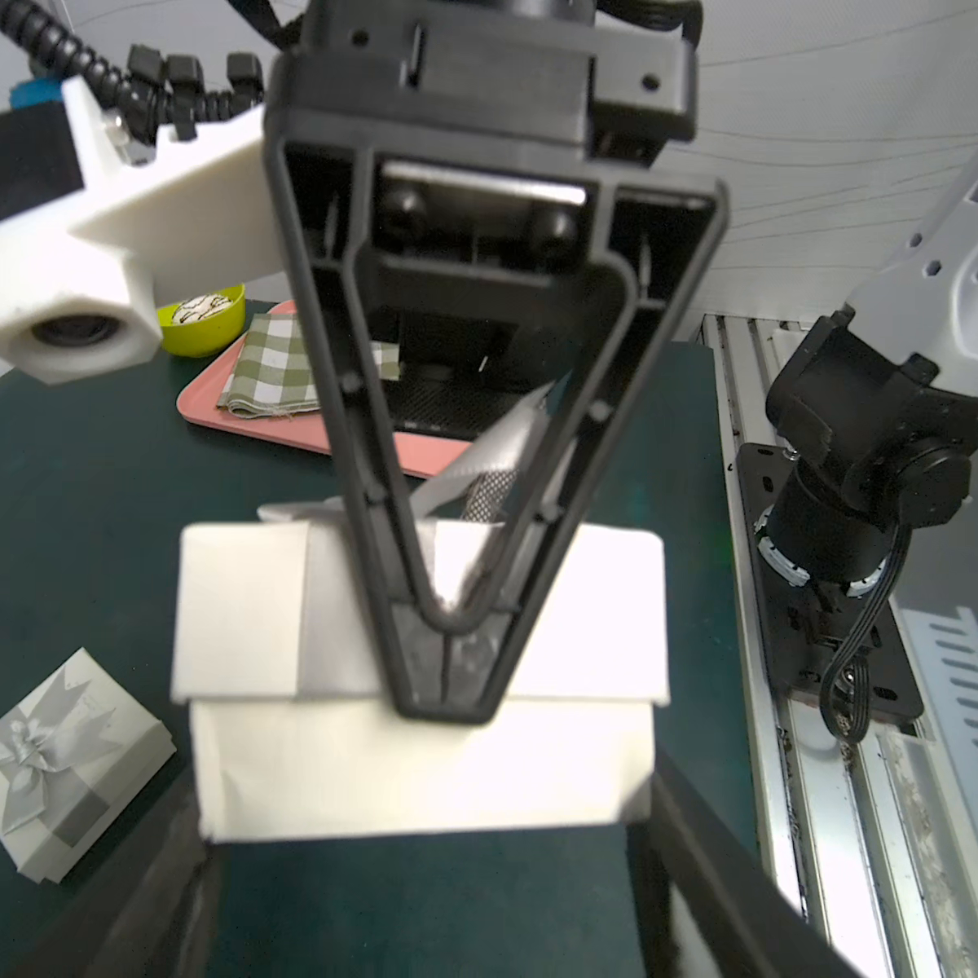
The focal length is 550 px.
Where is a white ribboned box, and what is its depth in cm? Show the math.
Position in the image: (55, 765)
Endpoints: (4, 715), (113, 819)
Apparent size = √((113 − 4)² + (819 − 715)²) = 151 px
Actual size ≈ 7.5 cm
Distance = focal length × actual size ÷ apparent size = 550 × 7.5 ÷ 151 = 27.3 cm
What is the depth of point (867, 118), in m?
0.449
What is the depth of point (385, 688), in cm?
8.0
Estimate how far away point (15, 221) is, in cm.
10.3
